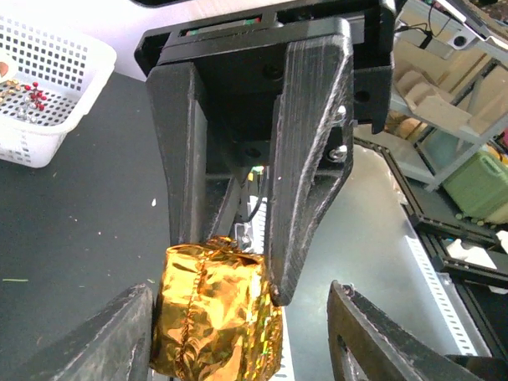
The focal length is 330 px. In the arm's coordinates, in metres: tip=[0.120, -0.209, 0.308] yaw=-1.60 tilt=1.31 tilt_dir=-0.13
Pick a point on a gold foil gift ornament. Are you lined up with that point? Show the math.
Gold foil gift ornament: pixel (218, 331)
Spot straight below the gripper: (243, 302)
Gap right in the picture: about -0.009 m
Gap up in the picture: about -0.012 m
Picture right, in the arm's axes = (cos(yaw), sin(yaw)) = (cos(-1.60), sin(-1.60)) = (-0.029, -1.000)
Picture up, in the arm's axes = (-sin(yaw), cos(yaw)) = (1.000, -0.029)
Move = gap right * picture right + gap up * picture up = -0.009 * (-0.029, -1.000) + (-0.012) * (1.000, -0.029) = (-0.012, 0.009) m
Goal = tip + move = (0.120, -0.209) + (-0.012, 0.009) = (0.108, -0.200) m
Distance to move = sqrt((-0.012)^2 + 0.009^2) = 0.015 m
Lined up (within 0.02 m)? 0.015 < 0.02, so yes
